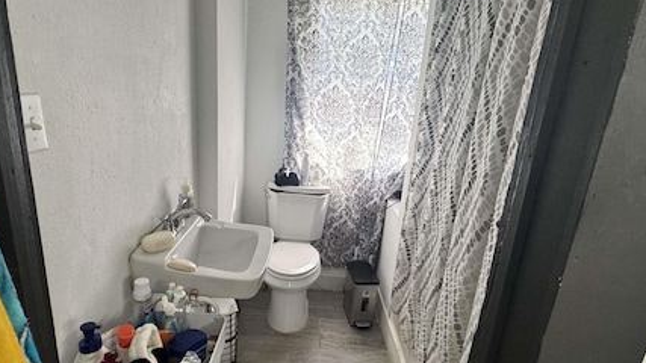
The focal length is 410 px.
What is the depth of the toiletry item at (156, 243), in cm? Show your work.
Opposite edges: (139, 248), (175, 235)
Real span: about 11.9 cm
Span in the image = sqrt((175 - 139)^2 + (248 - 235)^2) = 38 px
Distance = focal length * real span / span in the image = 410 * 11.9 / 38 = 128.4 cm
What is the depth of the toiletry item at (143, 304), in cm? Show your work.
Opposite edges: (142, 276), (143, 323)
Real span: about 12.8 cm
Span in the image = sqrt((143 - 142)^2 + (323 - 276)^2) = 47 px
Distance = focal length * real span / span in the image = 410 * 12.8 / 47 = 111.7 cm
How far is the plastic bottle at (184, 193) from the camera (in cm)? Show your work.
Opposite edges: (185, 179), (185, 208)
Real span: about 11.2 cm
Span in the image = 208 - 179 = 29 px
Distance = focal length * real span / span in the image = 410 * 11.2 / 29 = 158.3 cm
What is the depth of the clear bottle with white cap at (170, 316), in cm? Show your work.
Opposite edges: (164, 295), (173, 331)
Real span: about 10.2 cm
Span in the image = sqrt((173 - 164)^2 + (331 - 295)^2) = 37 px
Distance = focal length * real span / span in the image = 410 * 10.2 / 37 = 113.0 cm
